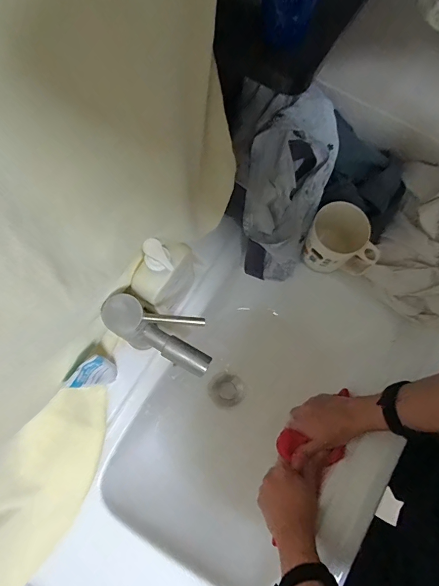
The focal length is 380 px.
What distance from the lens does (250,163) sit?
0.496 meters

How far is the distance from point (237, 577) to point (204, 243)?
0.488 metres

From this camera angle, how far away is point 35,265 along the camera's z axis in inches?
9.43

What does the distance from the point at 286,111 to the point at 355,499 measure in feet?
1.728

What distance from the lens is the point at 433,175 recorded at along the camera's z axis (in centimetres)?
54.1

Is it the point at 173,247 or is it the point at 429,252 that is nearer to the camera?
the point at 173,247

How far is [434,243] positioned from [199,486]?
1.721 feet

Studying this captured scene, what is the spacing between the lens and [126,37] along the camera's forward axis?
0.191 m

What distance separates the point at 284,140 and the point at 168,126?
27.6 cm

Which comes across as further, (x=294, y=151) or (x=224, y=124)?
(x=294, y=151)

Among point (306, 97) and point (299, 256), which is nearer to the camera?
point (306, 97)

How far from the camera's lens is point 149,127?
254 millimetres

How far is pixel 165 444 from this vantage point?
0.635 metres

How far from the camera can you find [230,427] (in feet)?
2.210

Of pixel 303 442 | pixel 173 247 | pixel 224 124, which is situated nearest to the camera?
pixel 224 124

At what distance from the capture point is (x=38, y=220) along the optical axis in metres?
0.227

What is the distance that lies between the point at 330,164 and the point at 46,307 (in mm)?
431

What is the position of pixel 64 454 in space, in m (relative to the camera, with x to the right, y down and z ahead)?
(-0.215, 0.224, 0.526)

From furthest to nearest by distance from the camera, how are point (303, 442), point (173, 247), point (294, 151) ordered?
point (303, 442)
point (294, 151)
point (173, 247)

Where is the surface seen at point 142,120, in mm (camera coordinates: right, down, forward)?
(-49, -111, 243)

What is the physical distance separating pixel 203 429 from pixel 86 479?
8.02 inches

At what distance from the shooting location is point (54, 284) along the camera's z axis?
0.892ft

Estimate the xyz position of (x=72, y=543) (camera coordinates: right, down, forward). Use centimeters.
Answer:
(-21.4, 36.4, 54.9)
